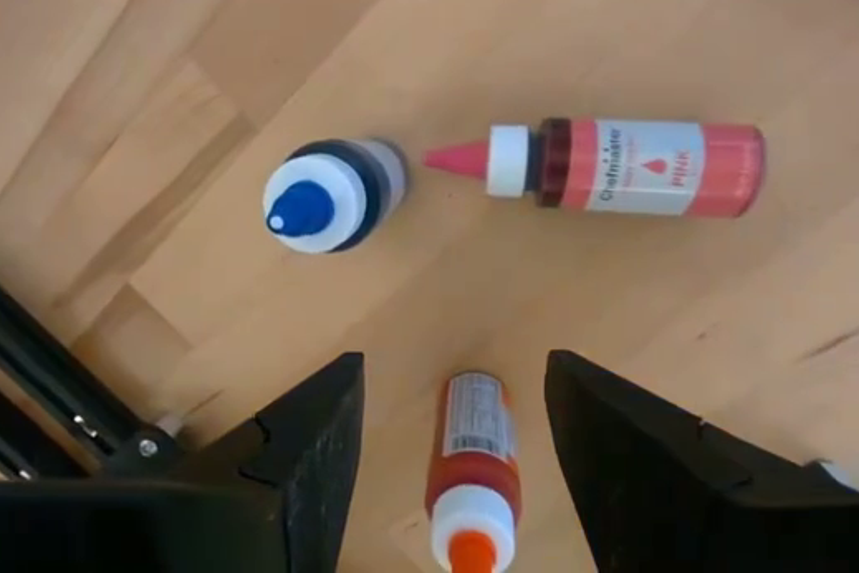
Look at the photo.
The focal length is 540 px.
Question: how long is the pink-tipped red bottle located at (x=652, y=168)
Report lengths in centimeters. Use a full sentence.
Answer: In real life, the pink-tipped red bottle located at (x=652, y=168) is about 12.2 centimeters long.

Question: Tell me the width of the pink-tipped red bottle located at (x=652, y=168) in the real world. Report lengths in centimeters. Use a full sentence.
Answer: Measured across, the pink-tipped red bottle located at (x=652, y=168) comes to 3.3 centimeters.

Question: camera to the pink-tipped red bottle located at (x=652, y=168) distance pls
Report lengths in centimeters. Use a full sentence.
Answer: The camera is separated from the pink-tipped red bottle located at (x=652, y=168) by 18.9 centimeters.

